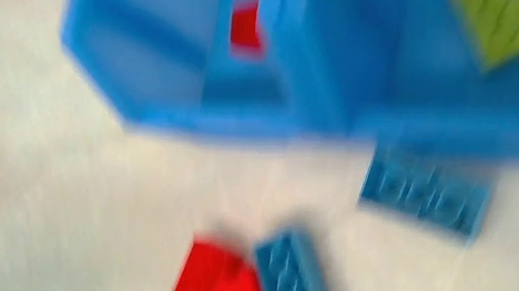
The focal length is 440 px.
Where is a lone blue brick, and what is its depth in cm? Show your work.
Pixel: (426, 194)
Endpoints: (368, 169), (487, 210)
Size in the image = sqrt((487 - 368)^2 + (210 - 169)^2) = 126 px
Physical size ≈ 6.6 cm
Depth = focal length * physical size / size in the image = 440 * 6.6 / 126 = 23.0 cm
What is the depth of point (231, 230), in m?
0.31
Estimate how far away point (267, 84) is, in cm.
31.1
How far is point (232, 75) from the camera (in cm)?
32.8
